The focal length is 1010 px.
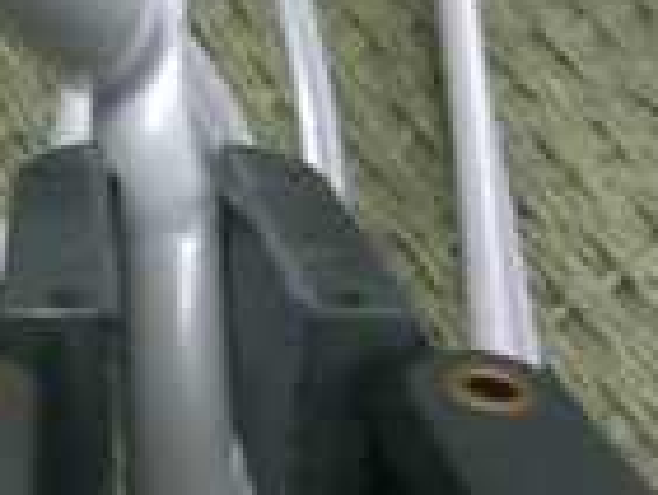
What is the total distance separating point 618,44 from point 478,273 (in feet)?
0.22

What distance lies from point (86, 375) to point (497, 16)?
186 millimetres

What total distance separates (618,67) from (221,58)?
8.6 centimetres

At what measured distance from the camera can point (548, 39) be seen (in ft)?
0.79

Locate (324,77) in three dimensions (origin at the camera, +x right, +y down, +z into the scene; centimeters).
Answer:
(-0.2, -3.8, 22.9)

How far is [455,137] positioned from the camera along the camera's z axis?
225 millimetres

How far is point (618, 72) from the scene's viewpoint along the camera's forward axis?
238 millimetres

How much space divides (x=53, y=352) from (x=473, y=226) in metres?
0.15

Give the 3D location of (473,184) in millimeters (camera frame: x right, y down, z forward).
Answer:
(28, -13, 219)

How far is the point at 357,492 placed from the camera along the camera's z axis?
81 millimetres

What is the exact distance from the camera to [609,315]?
0.22 metres

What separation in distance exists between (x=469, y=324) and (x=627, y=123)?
58mm

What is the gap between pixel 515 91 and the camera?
0.23m

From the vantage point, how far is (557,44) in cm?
23.9

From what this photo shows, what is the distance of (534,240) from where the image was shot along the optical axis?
22.2 cm

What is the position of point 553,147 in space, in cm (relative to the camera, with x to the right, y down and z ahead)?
(4.5, -2.2, 23.0)

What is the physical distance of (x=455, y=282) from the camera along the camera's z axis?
0.716 feet
